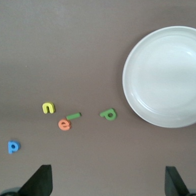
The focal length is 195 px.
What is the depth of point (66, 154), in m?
0.47
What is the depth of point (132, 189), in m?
0.49
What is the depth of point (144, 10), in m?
0.36
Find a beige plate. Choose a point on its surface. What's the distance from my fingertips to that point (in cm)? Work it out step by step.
Where the fingertips would meet: pixel (110, 170), depth ≈ 16.4 cm
Beige plate: pixel (175, 76), depth ≈ 39.2 cm
Forward = object depth − fingertip depth = 39.2 − 16.4 = 22.8 cm
Right of the fingertips ≈ 11.7 cm
Down from the fingertips ≈ -10.6 cm
Distance = √(forward² + right² + down²) = √(22.8² + 11.7² + (-10.6)²) = 27.7 cm
